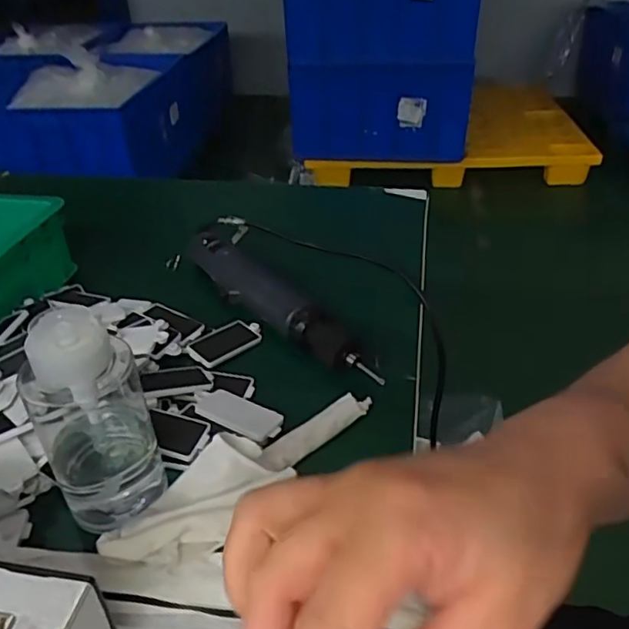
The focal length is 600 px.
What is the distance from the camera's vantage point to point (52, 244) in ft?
1.88

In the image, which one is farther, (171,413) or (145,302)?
(145,302)

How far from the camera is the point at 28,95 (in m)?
2.11

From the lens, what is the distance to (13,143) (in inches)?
69.15

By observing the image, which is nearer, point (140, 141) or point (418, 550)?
point (418, 550)

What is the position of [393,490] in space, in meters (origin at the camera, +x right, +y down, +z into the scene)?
(0.024, 0.055, 0.185)

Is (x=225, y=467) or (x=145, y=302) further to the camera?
(x=145, y=302)

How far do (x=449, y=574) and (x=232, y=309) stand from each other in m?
0.38

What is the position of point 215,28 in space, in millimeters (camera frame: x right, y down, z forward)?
(-414, -1191, 2488)

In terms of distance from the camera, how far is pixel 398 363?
0.49 meters

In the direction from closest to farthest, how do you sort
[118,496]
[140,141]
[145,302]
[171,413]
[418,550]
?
1. [418,550]
2. [118,496]
3. [171,413]
4. [145,302]
5. [140,141]

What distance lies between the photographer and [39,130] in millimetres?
1727

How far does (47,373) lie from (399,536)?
222 millimetres

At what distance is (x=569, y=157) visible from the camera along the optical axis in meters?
2.14

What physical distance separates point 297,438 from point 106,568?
0.469 ft

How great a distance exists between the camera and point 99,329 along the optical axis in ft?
1.07

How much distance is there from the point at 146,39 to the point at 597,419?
252.9 cm

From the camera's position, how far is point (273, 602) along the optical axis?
7.16 inches

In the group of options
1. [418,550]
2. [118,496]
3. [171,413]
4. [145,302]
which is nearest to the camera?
[418,550]

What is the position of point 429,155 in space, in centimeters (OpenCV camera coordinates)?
(41.7, -57.5, 215.2)

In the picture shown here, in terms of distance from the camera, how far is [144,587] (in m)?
0.32

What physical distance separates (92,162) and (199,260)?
137.0 cm

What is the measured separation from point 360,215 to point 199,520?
50.8 centimetres
